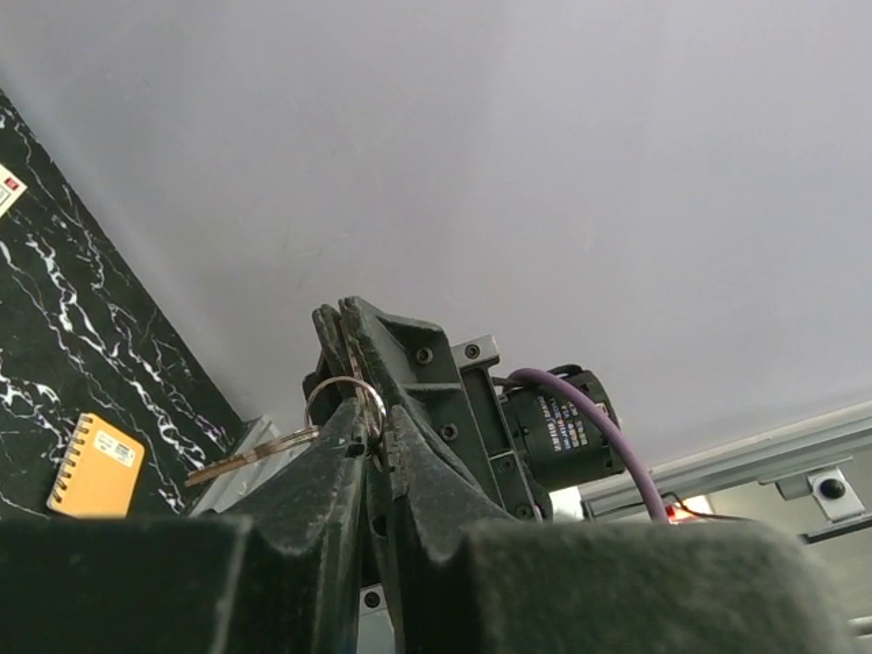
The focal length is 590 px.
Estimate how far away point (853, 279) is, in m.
0.619
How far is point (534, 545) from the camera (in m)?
0.034
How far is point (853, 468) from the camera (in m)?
0.681
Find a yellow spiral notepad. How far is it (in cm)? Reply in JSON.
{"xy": [97, 477], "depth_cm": 58.6}
